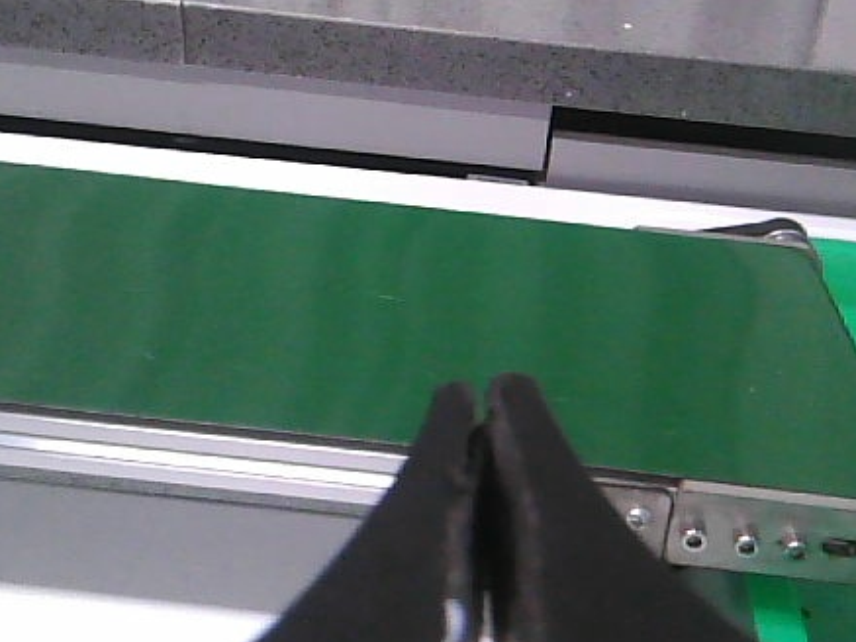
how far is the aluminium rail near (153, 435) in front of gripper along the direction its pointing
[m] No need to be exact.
About 0.14 meters
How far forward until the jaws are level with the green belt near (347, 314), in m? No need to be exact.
About 0.20 meters
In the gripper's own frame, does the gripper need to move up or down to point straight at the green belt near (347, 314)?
Down
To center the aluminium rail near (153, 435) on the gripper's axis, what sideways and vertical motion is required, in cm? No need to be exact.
Left by 10 centimeters, down by 9 centimeters
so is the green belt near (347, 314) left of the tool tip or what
Yes
